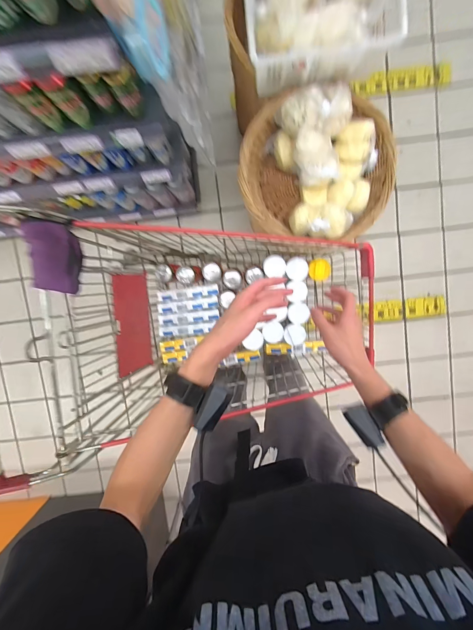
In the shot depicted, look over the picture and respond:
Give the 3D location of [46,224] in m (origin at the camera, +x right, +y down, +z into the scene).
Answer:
(-0.336, -0.160, 0.531)

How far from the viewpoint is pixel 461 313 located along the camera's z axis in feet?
4.827

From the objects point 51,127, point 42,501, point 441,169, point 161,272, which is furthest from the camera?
point 42,501

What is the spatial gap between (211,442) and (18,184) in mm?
1069

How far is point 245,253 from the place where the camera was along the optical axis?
3.261ft

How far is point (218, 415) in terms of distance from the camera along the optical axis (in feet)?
1.382

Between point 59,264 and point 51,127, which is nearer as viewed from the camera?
point 59,264

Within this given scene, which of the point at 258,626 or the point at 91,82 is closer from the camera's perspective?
the point at 258,626

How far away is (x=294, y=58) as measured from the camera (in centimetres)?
72.9

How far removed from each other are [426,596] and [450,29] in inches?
79.35

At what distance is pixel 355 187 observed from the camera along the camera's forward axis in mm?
865

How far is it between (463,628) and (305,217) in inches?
32.35

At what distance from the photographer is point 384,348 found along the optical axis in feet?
4.908

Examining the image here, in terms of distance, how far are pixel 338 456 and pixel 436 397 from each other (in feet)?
3.920

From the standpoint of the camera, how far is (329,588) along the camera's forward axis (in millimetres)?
242

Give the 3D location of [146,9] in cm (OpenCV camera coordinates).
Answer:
(-12.1, -41.4, 40.5)

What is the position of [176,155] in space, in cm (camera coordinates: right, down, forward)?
(-20.0, -52.9, 99.2)

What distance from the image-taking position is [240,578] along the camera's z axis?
27.0 centimetres

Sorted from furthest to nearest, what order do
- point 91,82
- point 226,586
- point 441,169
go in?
point 441,169
point 91,82
point 226,586

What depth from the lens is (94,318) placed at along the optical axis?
67.2 cm

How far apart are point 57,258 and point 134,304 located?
27.5 centimetres

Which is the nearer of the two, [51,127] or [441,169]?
[51,127]

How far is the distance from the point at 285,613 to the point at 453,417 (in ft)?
5.480
